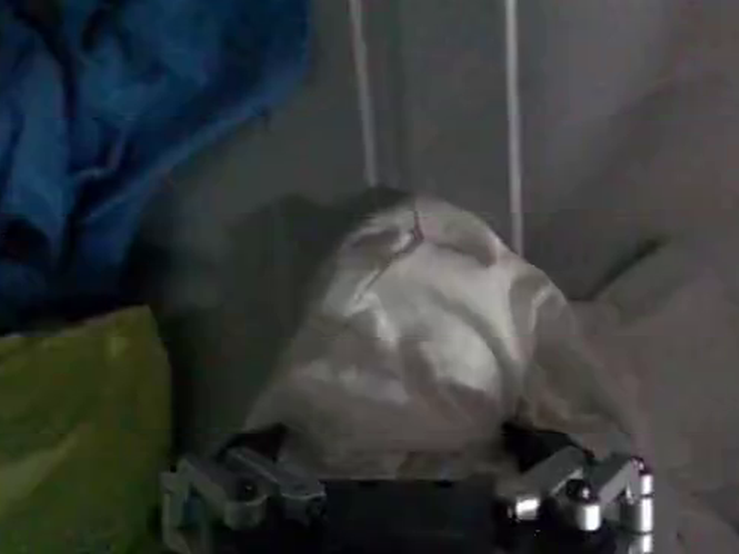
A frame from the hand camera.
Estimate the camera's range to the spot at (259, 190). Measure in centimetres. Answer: About 22.2 cm from the camera.
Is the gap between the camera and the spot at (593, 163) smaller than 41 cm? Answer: Yes
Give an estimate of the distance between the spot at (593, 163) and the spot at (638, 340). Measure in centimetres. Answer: About 7.3 cm.
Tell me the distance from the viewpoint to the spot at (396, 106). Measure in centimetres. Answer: About 20.6 cm from the camera.
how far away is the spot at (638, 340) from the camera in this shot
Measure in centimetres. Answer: Looks like 19.9 cm.
